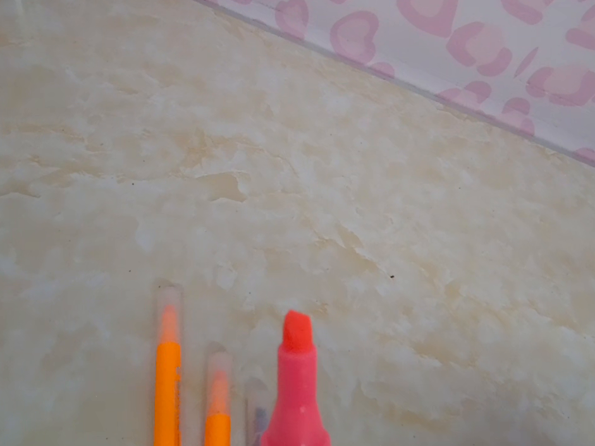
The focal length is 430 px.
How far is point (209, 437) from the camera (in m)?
0.246
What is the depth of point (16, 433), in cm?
23.3
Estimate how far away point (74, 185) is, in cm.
31.8
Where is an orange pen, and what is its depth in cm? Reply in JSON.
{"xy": [166, 422], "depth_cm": 24.2}
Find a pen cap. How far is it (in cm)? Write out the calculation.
Location: (171, 293)
Endpoints: (169, 285), (169, 342)
Span in pixels = 342 - 285 = 57 px
Real span ≈ 4.0 cm
Distance = focal length × real span / span in pixels = 430 × 4.0 / 57 = 30.2 cm
